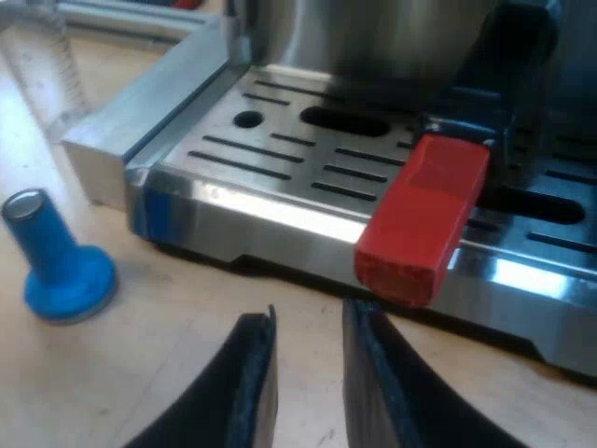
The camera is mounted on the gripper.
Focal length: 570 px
Operator: Pick the farther one: the spot at (505, 134) or the slotted drip tray at (280, 140).
Robot: The slotted drip tray at (280, 140).
Operator: How far off is the blue tamper at (61, 266) from whoever took this picture?
Robot: 30.5 centimetres.
Operator: distance from camera to the spot at (392, 117)?
Robot: 33.8 centimetres.
